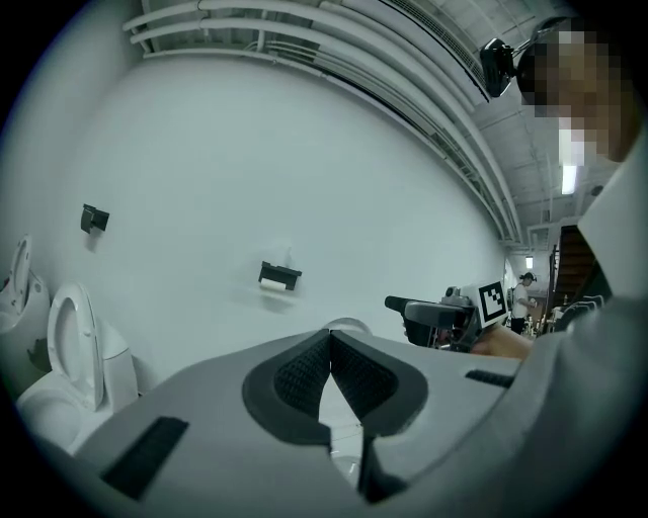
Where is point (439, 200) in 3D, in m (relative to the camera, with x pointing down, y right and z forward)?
(-0.525, 1.052, 1.165)

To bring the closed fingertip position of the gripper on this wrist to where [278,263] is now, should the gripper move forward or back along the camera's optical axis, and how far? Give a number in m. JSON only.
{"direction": "forward", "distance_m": 0.582}

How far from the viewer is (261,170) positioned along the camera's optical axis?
669mm

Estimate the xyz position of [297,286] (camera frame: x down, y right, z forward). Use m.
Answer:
(0.140, -0.135, 0.718)

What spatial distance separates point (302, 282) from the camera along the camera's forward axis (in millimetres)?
726

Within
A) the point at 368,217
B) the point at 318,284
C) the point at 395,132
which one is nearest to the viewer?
the point at 318,284

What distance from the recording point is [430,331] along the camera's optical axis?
226 mm

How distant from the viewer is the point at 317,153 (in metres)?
0.773

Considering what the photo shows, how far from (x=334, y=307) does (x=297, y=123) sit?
1.084m

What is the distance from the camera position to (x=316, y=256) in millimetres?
755

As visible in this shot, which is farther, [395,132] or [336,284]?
[395,132]

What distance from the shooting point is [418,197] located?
105.1cm

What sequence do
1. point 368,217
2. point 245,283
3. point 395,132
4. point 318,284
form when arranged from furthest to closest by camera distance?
point 395,132 → point 368,217 → point 318,284 → point 245,283

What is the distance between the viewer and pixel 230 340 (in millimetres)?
598

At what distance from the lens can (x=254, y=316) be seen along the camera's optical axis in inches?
25.38

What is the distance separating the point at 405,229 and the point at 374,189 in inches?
13.72

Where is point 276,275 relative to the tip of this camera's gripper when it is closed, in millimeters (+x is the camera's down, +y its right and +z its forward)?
(30, -232, 575)

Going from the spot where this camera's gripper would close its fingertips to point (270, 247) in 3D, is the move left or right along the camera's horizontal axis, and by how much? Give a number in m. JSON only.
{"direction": "left", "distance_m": 0.260}

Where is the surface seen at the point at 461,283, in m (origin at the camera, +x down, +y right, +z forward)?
(0.272, 1.412, 1.272)

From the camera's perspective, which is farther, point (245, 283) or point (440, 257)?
point (440, 257)

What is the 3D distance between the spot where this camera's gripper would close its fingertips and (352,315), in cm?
76.5

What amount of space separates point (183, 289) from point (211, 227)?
12.31 inches

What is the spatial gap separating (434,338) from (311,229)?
66.0cm

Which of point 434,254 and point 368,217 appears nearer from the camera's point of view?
point 368,217

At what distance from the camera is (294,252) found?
28.29 inches

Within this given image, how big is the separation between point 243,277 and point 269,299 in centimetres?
15.8

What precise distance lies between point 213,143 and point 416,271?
1.485 m
